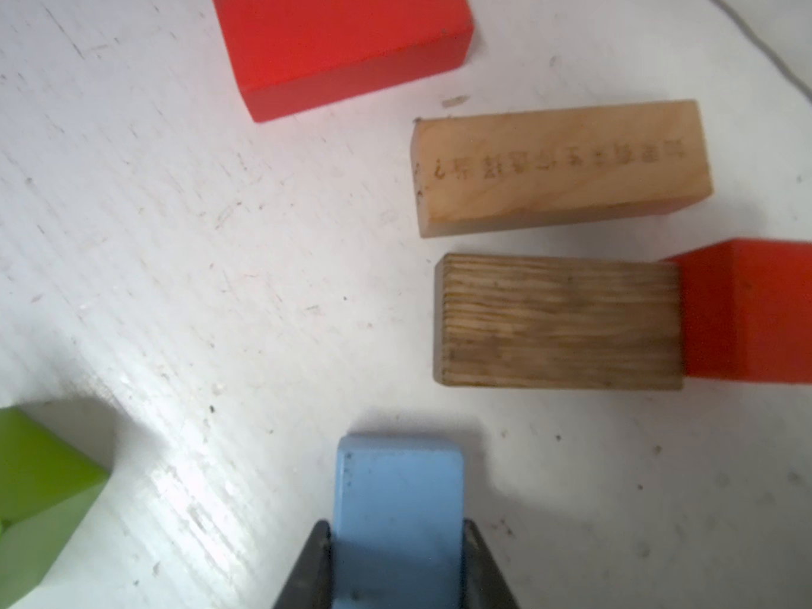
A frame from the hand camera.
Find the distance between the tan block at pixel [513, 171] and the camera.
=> approximately 98 millimeters
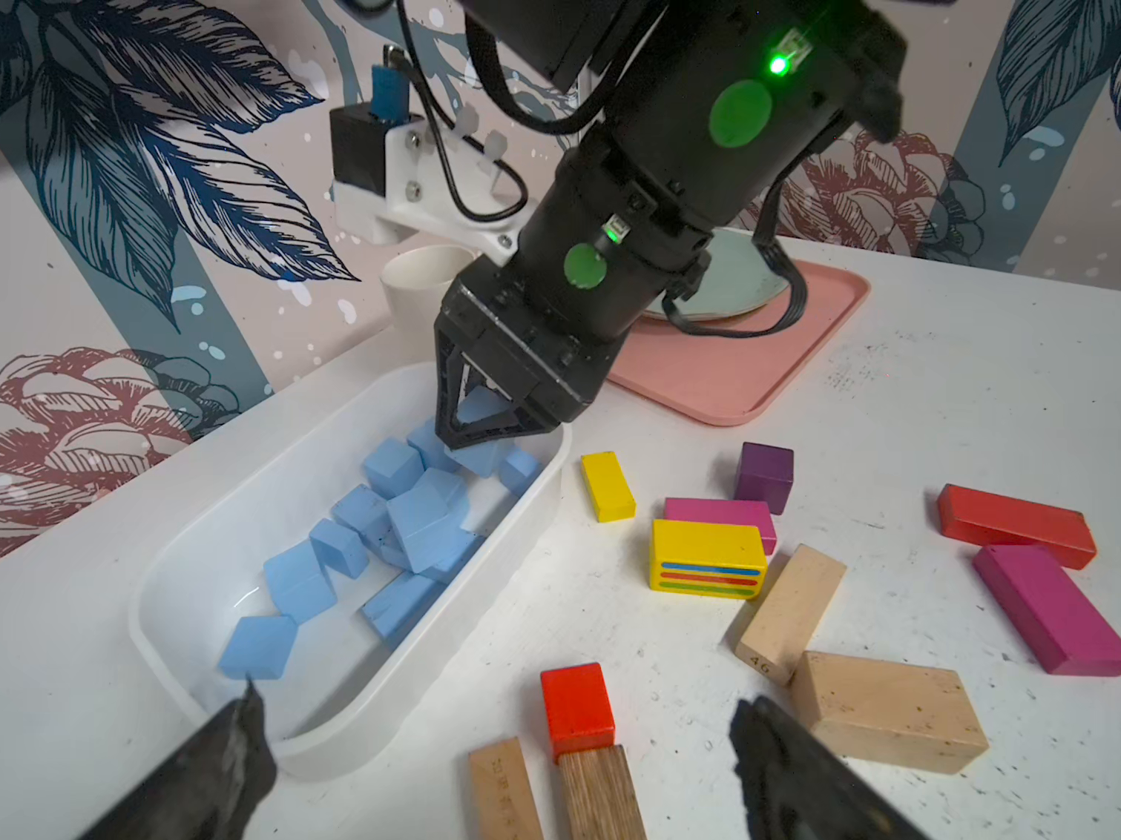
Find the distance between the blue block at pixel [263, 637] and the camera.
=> approximately 287 millimeters
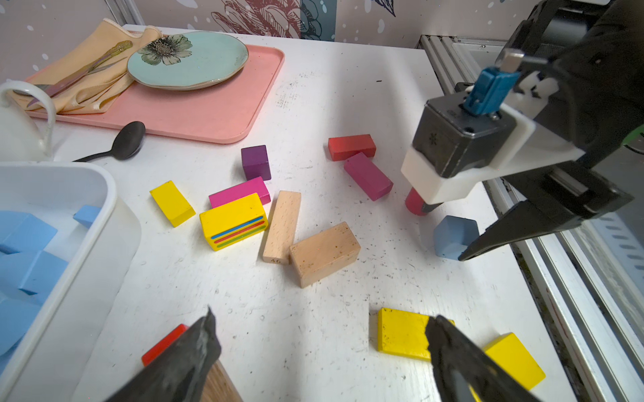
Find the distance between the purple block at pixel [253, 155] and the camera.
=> approximately 265 millimeters
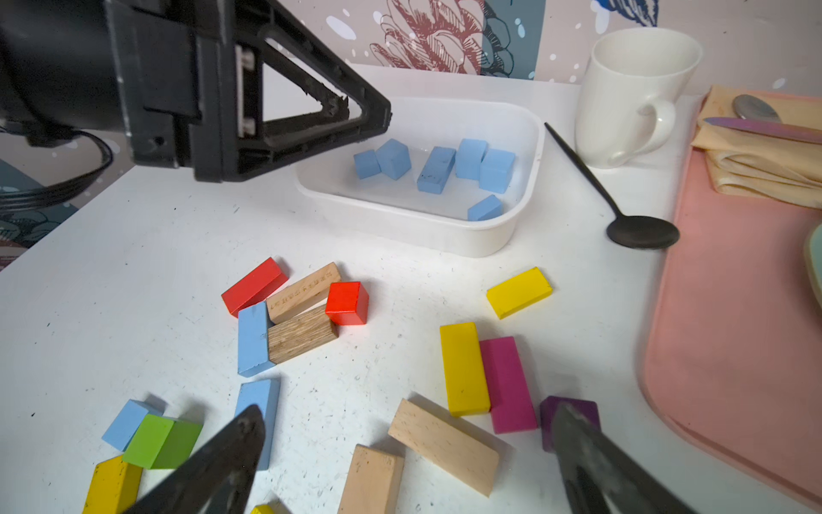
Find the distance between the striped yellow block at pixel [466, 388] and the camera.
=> approximately 202 millimeters
